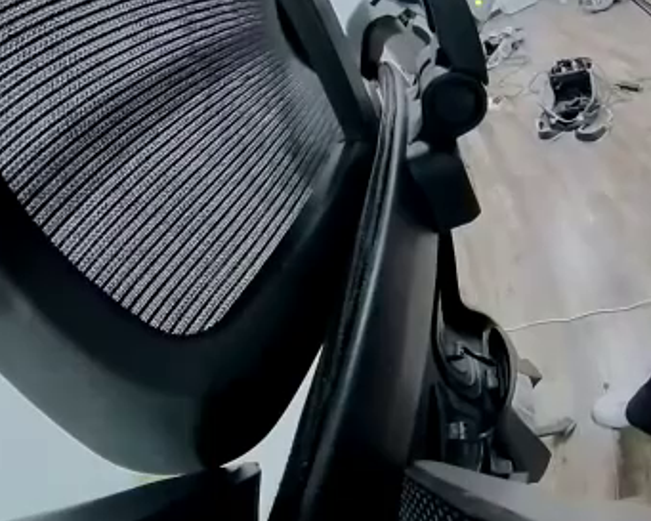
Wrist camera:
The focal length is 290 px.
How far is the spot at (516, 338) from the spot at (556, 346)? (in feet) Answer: About 0.5 feet
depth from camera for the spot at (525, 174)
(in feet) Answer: About 4.5 feet
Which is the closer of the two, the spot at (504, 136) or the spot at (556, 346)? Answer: The spot at (556, 346)
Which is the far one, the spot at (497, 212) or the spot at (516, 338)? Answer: The spot at (497, 212)
